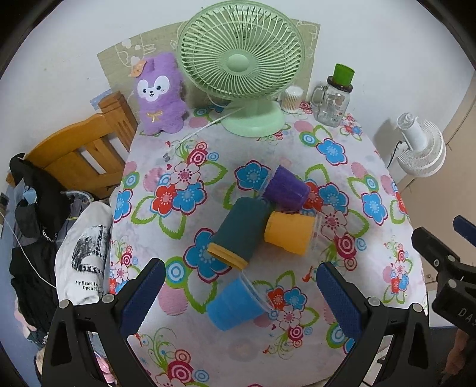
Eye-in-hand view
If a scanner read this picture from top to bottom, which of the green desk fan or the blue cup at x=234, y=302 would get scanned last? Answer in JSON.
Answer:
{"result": "the blue cup"}
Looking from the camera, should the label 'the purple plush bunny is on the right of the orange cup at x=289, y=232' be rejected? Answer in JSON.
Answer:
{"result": "yes"}
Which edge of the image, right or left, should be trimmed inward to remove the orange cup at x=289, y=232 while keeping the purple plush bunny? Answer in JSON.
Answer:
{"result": "right"}
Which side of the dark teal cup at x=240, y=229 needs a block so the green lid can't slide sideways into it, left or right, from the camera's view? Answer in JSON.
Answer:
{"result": "right"}
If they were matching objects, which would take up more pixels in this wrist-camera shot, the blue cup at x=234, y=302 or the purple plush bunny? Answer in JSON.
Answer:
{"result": "the blue cup"}
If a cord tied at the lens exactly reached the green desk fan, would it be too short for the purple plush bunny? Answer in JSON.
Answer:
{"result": "yes"}
